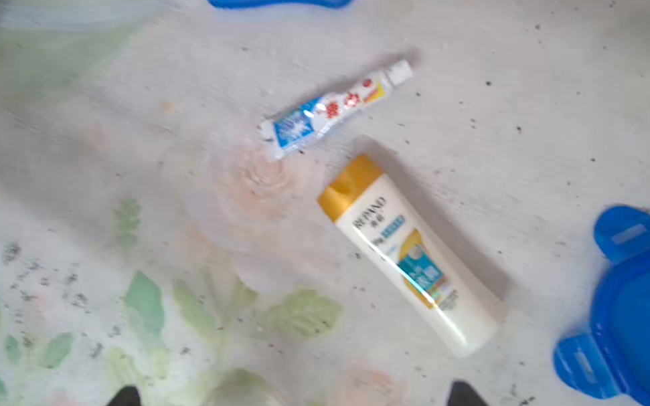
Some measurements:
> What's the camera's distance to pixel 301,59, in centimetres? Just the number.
29.9
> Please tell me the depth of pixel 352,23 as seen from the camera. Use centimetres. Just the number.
29.2
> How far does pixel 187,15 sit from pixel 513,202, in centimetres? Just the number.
24.9
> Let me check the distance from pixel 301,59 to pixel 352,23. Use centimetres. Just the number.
4.0
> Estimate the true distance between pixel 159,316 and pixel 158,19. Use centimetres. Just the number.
20.2
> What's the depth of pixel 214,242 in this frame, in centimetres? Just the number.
31.4
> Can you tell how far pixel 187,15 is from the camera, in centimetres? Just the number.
31.0
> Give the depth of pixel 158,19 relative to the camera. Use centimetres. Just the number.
31.4
